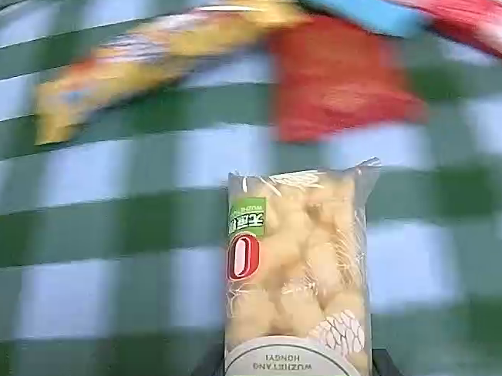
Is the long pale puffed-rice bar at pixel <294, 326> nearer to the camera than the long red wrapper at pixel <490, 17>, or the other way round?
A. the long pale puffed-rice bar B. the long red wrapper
A
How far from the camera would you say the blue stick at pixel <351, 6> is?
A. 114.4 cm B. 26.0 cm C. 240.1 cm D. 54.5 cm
B
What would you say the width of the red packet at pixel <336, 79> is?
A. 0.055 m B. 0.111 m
A
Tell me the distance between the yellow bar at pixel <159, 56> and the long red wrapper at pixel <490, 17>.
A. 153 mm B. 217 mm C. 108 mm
A
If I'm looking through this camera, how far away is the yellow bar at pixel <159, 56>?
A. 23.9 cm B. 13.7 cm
A
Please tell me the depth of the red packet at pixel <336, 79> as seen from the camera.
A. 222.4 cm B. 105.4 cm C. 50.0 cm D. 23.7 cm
D
